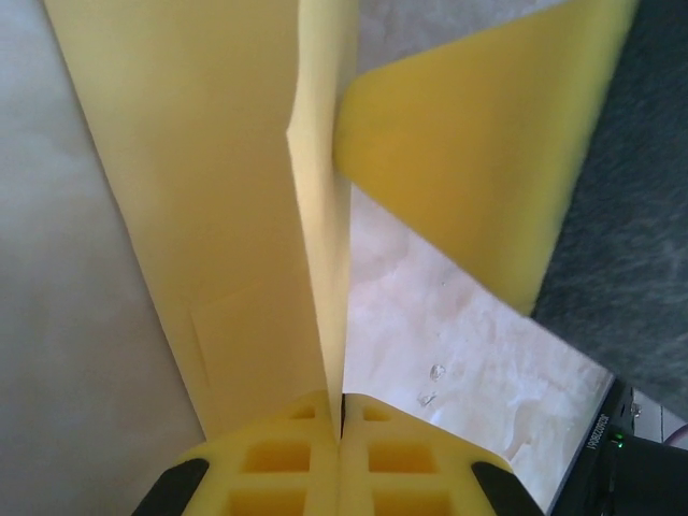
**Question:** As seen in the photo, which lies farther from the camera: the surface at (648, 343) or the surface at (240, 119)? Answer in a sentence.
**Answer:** Comparing the surface at (648, 343) with the surface at (240, 119), the object at greater depth is the surface at (240, 119).

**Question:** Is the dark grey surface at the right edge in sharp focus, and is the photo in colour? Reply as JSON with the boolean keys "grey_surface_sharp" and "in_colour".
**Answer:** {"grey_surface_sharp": false, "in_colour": true}

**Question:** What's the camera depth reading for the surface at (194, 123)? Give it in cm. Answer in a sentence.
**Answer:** The z-distance from the camera to the surface at (194, 123) is 7.7 cm.

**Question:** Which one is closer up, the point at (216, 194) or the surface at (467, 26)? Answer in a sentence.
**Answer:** For the point at (216, 194) versus the surface at (467, 26), closer to the camera is the point at (216, 194).

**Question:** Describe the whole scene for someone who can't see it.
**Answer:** Yellow gripper fingers with rectangular openings meet at the bottom of the view, beside a folded, pale yellow sheet that stretches up to the top. On the right is a blurry yellow wedge-shaped object with a dark grey face, and a black device with a small green light sits in the lower right corner. The surface behind them is pale and mottled.

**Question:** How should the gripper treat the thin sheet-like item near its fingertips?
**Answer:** Grip it gently to avoid creasing.

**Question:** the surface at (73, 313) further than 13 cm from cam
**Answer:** No.

